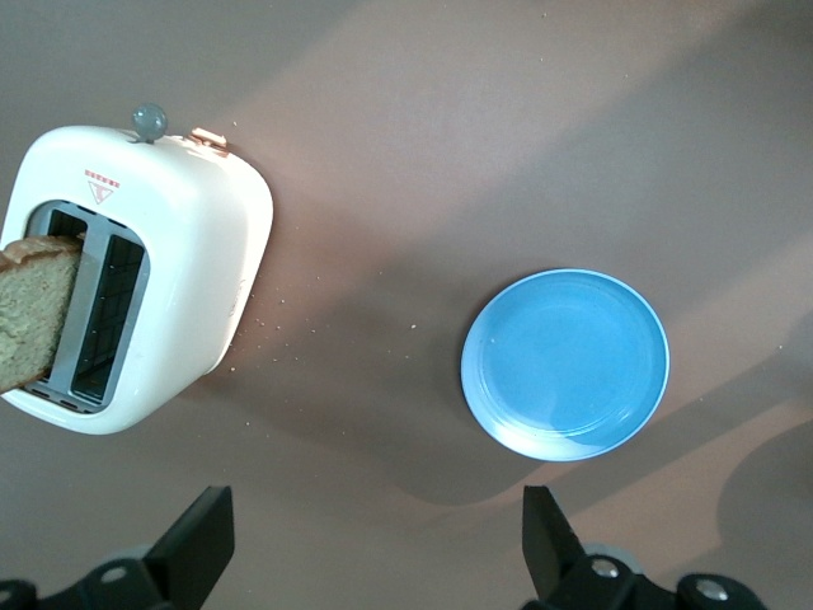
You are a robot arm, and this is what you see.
Of the white toaster and the blue plate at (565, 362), the fingertips are closer to the white toaster.
